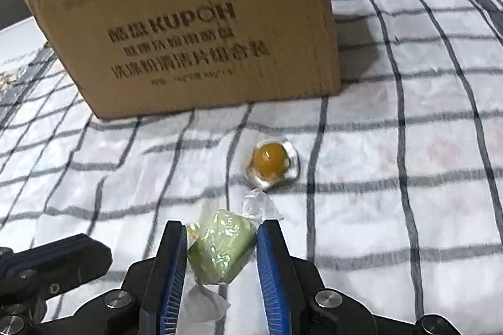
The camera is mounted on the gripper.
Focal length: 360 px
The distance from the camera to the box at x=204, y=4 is 9 inches.
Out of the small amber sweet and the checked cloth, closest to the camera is the checked cloth.
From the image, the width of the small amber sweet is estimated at 1 inch.
